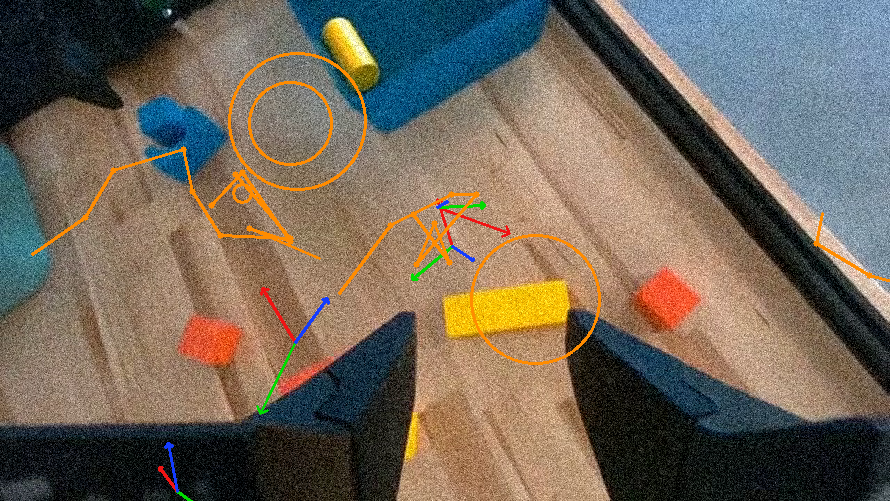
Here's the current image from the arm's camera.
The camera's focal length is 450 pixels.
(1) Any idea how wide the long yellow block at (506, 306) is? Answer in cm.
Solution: approx. 3.1 centimeters
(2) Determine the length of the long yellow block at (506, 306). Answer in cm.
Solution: approx. 9.1 centimeters
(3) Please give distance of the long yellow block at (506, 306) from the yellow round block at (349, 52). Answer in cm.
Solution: approx. 25.6 centimeters
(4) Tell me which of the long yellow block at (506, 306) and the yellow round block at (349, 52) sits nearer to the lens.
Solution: the long yellow block
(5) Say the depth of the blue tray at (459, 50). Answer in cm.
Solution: approx. 34.2 centimeters
